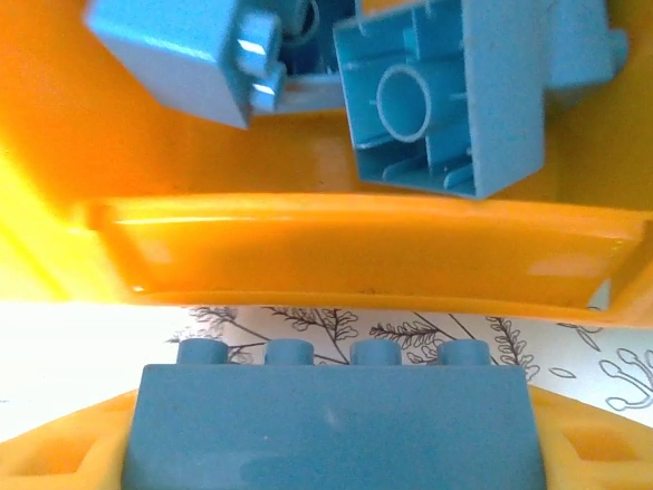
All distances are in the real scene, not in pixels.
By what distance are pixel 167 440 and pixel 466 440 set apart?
4.6cm

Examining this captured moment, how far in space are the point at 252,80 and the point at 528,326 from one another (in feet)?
0.299

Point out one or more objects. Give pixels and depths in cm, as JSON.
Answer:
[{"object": "long blue lego", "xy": [333, 426], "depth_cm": 6.2}]

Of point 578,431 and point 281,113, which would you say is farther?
point 281,113

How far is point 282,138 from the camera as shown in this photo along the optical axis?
11.6 cm

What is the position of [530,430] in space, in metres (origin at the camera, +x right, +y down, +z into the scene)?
(0.032, 0.029, 0.068)

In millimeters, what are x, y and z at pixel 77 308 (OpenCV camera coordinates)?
(-70, 18, 121)

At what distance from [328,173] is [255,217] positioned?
4.6 cm

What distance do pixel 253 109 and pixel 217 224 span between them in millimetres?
27

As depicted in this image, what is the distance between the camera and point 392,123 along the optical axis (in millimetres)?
81

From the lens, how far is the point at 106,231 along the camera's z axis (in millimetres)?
73

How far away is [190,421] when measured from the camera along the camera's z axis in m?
0.066

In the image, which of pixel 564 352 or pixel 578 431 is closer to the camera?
pixel 578 431

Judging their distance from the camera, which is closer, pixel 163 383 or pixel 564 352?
pixel 163 383

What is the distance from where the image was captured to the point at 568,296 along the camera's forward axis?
80 mm

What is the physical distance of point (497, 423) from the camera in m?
0.065

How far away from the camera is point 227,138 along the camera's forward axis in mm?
116

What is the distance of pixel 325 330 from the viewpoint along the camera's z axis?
117mm
